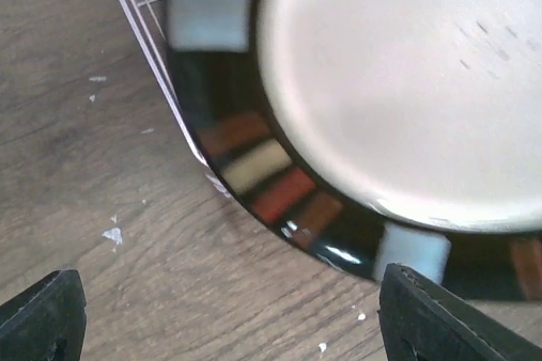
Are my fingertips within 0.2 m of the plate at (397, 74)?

yes

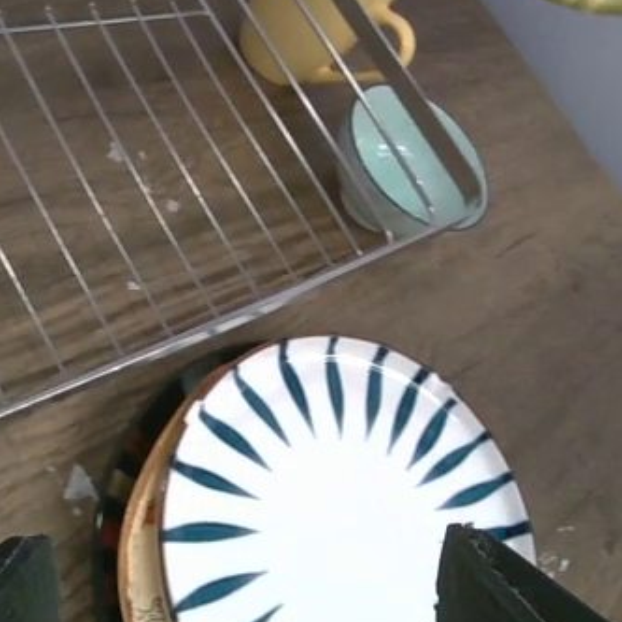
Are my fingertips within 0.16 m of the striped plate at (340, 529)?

no

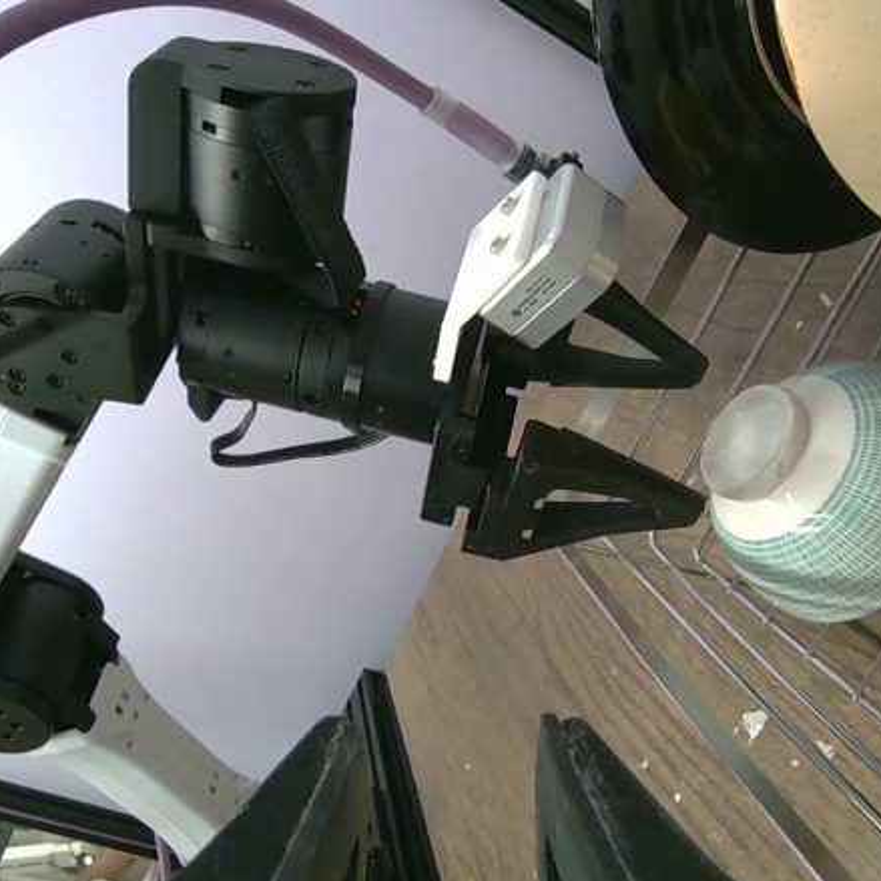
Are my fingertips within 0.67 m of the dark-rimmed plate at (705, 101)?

yes

